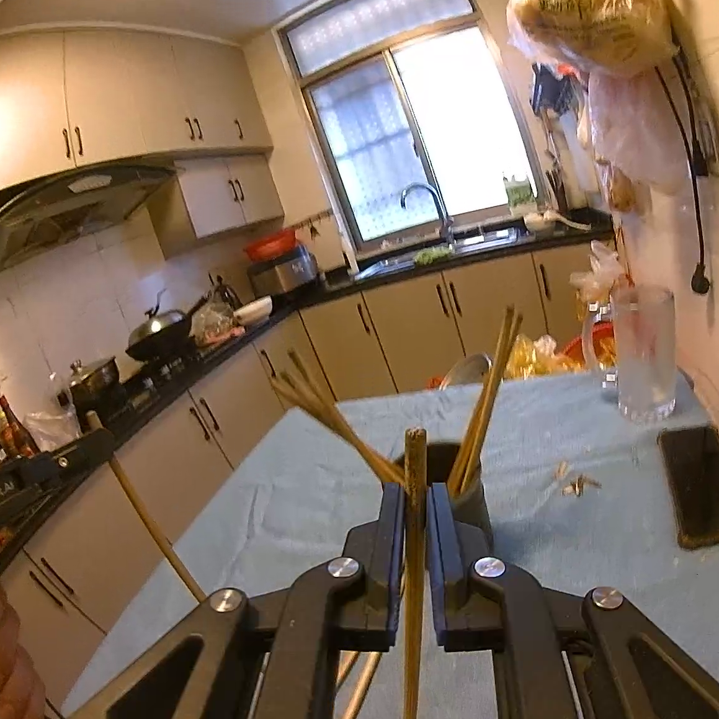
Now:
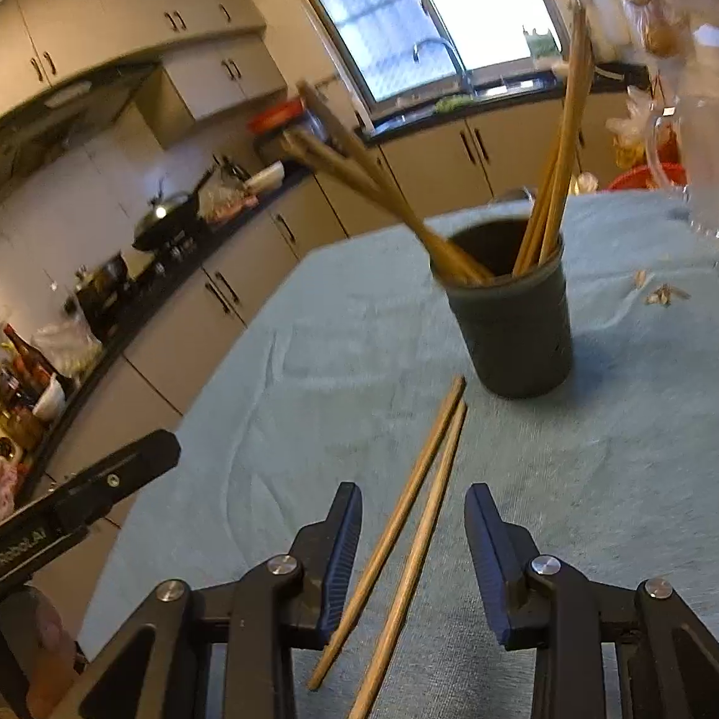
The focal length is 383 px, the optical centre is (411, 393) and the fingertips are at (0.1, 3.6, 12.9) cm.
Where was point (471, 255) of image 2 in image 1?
[410, 472]
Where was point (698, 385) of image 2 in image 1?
[594, 563]
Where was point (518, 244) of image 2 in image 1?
[449, 469]
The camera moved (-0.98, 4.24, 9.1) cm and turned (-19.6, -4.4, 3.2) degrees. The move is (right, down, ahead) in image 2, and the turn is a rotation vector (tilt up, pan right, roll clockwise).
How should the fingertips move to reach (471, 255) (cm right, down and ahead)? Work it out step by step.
Match in image 1: (410, 472)
Lens distortion: too large to triangulate
Depth by eye: about 24.2 cm
Right of the camera: about 4.0 cm
Down from the camera: about -9.3 cm
Offset = (right, down, depth) - fingertips = (4.0, -9.3, 24.2) - (0.1, 3.6, 12.9) = (3.9, -12.9, 11.3) cm
Between the fingers? no
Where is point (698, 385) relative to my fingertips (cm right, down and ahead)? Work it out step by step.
Match in image 1: (594, 563)
Lens distortion: too large to triangulate
Depth by eye: about 20.0 cm
Right of the camera: about 18.9 cm
Down from the camera: about -0.5 cm
Offset = (right, down, depth) - fingertips = (18.9, -0.5, 20.0) - (0.1, 3.6, 12.9) = (18.8, -4.1, 7.1) cm
Between the fingers? no
